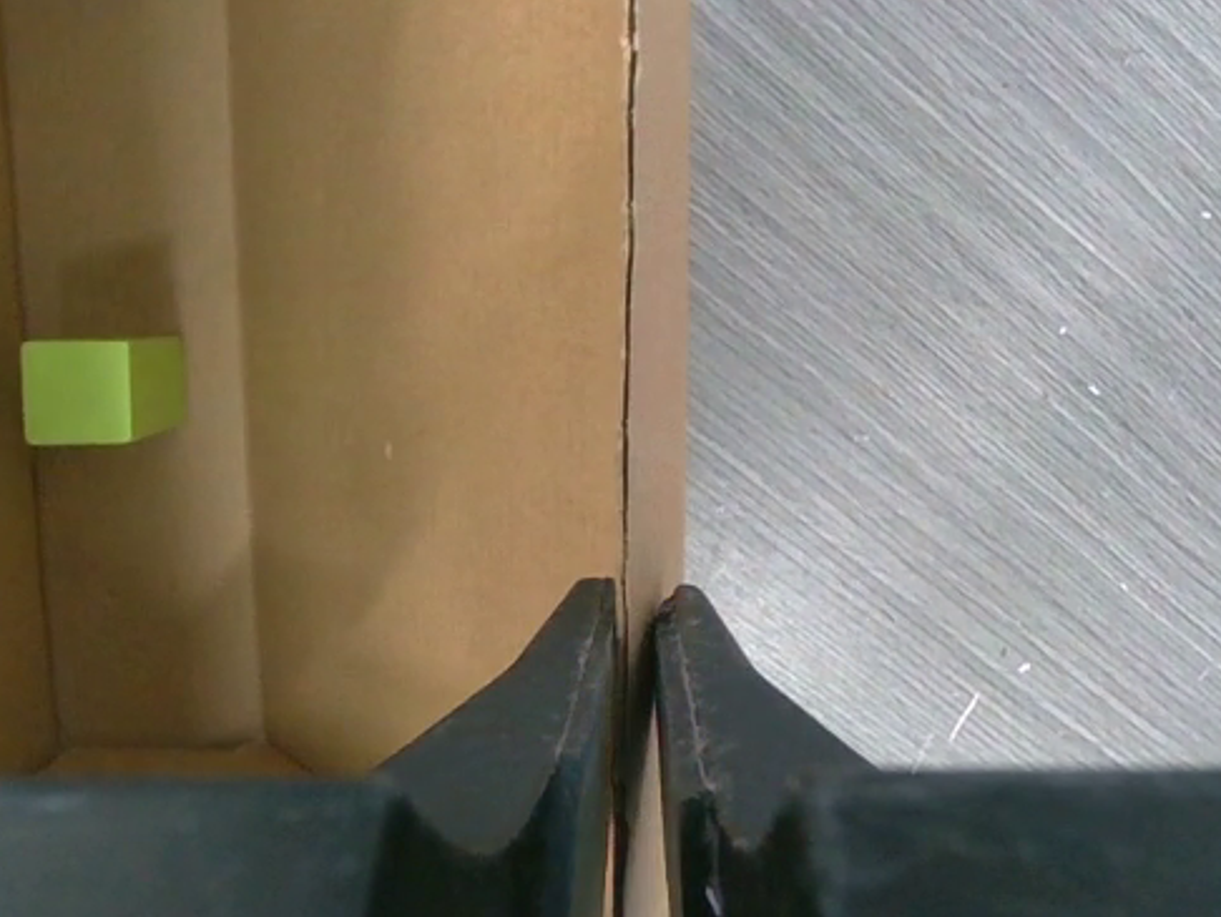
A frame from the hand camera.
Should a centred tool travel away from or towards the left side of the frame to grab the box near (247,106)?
towards
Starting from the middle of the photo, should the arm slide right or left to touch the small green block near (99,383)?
left
